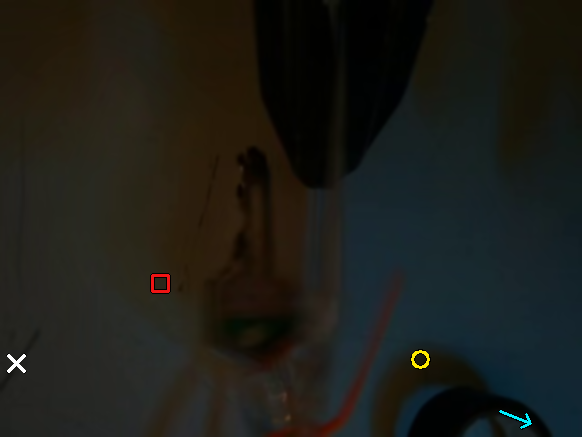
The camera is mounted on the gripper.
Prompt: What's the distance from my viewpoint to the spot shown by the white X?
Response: About 10.1 cm

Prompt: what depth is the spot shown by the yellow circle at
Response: About 10.4 cm

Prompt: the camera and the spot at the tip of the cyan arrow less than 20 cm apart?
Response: Yes

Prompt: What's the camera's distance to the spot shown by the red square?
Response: About 10.0 cm

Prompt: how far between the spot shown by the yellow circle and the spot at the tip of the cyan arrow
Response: About 3.0 cm

